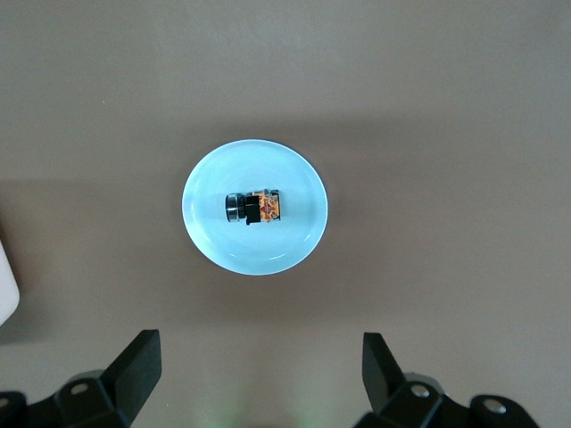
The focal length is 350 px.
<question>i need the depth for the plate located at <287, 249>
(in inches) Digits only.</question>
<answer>18.7</answer>
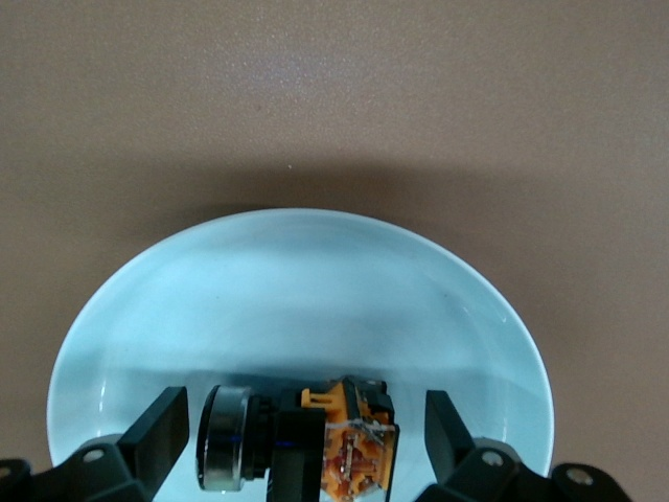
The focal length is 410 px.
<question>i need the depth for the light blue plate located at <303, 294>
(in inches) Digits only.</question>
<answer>5.9</answer>
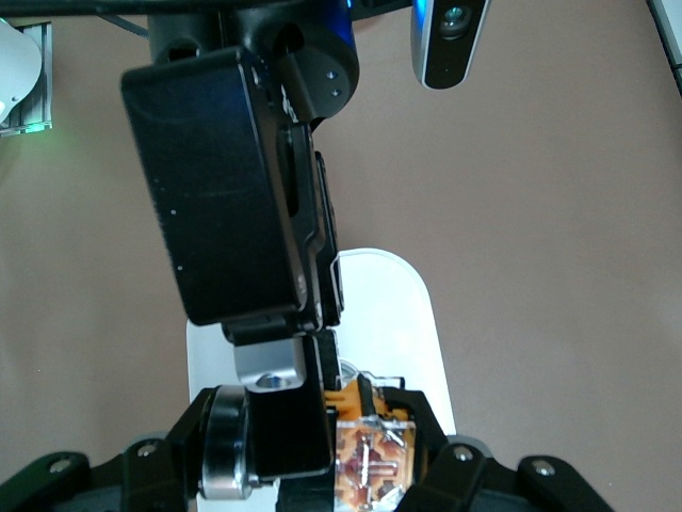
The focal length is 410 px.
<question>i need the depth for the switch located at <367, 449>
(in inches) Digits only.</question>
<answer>4.8</answer>
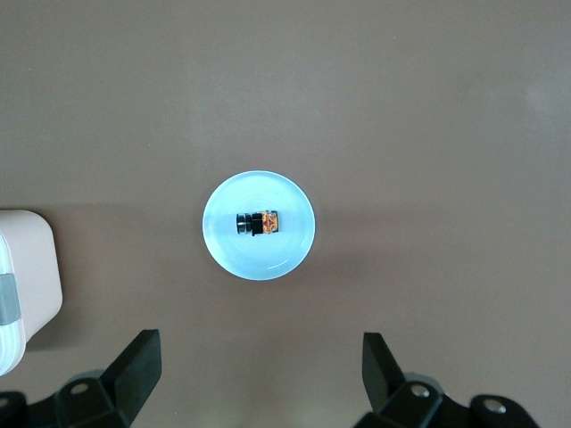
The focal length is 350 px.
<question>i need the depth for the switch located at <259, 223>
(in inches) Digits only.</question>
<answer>21.8</answer>
